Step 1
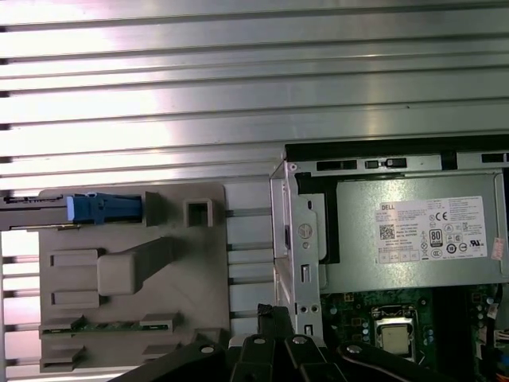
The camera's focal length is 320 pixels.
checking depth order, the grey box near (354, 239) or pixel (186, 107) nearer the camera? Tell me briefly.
Should be the grey box near (354, 239).
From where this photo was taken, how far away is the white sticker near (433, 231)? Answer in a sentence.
Its depth is about 0.215 m.
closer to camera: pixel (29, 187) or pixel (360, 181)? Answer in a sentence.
That's pixel (360, 181).
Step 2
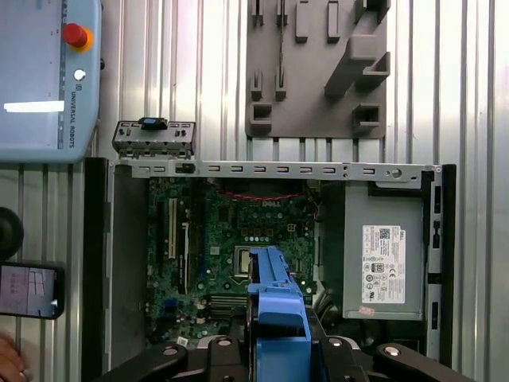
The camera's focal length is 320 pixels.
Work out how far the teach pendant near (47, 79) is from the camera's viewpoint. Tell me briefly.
0.451 m from the camera.
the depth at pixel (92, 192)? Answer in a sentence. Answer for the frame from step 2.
The camera is 0.307 m from pixel (92, 192).
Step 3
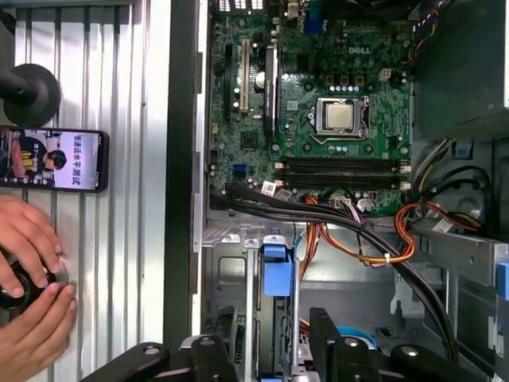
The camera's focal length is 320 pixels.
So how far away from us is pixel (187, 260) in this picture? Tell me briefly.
Close to 0.231 m.
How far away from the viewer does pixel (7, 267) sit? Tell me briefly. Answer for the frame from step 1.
Estimated at 0.367 m.
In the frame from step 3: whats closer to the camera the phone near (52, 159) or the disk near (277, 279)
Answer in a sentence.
The closer one is the disk.
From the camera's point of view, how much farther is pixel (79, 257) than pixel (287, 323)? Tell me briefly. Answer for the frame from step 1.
0.216 m, approximately.
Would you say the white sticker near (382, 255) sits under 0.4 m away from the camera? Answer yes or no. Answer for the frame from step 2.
Yes
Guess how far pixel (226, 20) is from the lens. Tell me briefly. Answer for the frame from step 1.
Roughly 0.380 m from the viewpoint.
